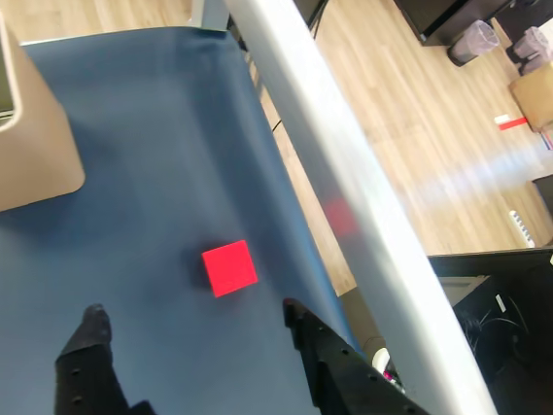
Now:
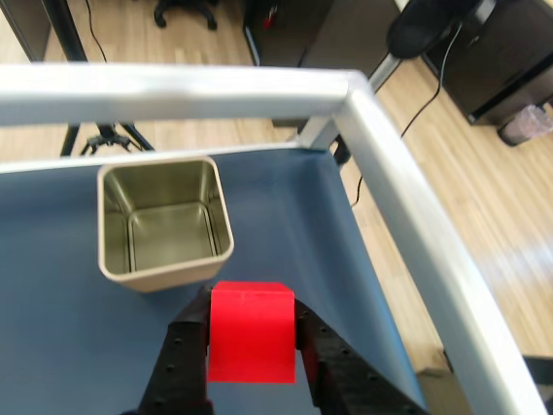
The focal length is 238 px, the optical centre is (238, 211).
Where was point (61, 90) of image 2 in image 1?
out of view
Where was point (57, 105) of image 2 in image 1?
out of view
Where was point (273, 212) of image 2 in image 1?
[159, 110]
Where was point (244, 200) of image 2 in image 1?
[117, 96]
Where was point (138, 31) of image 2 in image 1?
out of view
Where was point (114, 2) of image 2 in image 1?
out of view
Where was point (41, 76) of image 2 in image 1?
out of view
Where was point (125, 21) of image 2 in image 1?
out of view
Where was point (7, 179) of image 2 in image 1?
out of view
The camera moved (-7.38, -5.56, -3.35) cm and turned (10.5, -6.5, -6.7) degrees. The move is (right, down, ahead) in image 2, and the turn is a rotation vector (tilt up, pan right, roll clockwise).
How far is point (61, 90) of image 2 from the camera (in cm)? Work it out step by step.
In image 1: out of view, so can't triangulate
Estimated depth ≈ 16.5 cm
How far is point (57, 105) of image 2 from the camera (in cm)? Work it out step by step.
In image 1: out of view, so can't triangulate
Estimated depth ≈ 17.2 cm
